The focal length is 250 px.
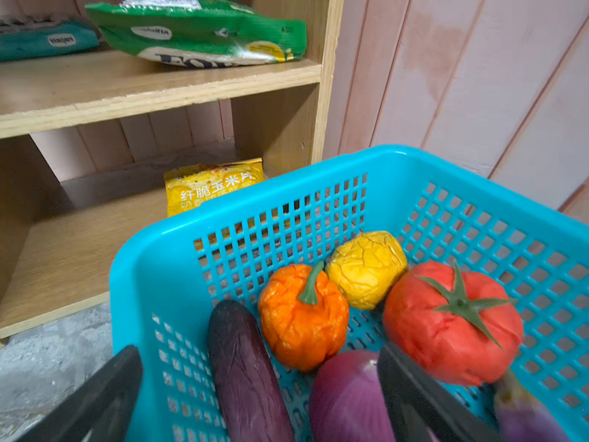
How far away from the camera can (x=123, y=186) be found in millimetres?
319

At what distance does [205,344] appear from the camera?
17.7cm

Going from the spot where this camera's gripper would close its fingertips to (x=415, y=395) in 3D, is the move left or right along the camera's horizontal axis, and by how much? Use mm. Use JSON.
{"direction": "right", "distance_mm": 51}

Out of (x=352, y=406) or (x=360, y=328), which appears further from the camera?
(x=360, y=328)

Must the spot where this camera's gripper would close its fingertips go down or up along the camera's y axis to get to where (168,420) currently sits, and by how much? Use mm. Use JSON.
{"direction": "down", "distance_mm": 25}

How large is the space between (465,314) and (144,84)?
247mm

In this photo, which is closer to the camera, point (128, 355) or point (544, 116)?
point (128, 355)

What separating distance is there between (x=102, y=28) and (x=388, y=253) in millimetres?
250

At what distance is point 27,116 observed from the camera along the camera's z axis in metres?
0.11

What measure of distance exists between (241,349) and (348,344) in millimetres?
95

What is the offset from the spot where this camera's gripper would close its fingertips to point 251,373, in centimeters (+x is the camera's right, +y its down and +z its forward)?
(-1.2, 3.9, 5.6)

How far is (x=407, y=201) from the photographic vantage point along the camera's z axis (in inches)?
9.79

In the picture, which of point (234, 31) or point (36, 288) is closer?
point (234, 31)

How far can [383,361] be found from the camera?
100 millimetres

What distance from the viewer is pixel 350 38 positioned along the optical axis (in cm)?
34.0

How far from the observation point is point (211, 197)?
278 mm

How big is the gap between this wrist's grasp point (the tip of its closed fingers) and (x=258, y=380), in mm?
68

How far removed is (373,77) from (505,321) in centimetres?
27.7

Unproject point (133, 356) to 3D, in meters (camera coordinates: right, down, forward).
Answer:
(-0.057, 0.045, 0.081)

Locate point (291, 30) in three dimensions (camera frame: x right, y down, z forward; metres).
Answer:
(-0.004, -0.126, 0.174)

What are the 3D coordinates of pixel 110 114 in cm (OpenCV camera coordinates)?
(-10.9, -5.9, 13.1)

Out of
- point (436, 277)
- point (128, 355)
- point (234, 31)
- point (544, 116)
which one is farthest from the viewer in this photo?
point (544, 116)

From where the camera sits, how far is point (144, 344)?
0.336 feet

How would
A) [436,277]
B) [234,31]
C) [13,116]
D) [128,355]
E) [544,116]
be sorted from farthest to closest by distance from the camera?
[544,116] → [436,277] → [234,31] → [13,116] → [128,355]

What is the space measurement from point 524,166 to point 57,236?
46.0cm

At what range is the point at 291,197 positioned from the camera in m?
0.20

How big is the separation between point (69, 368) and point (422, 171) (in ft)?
1.10
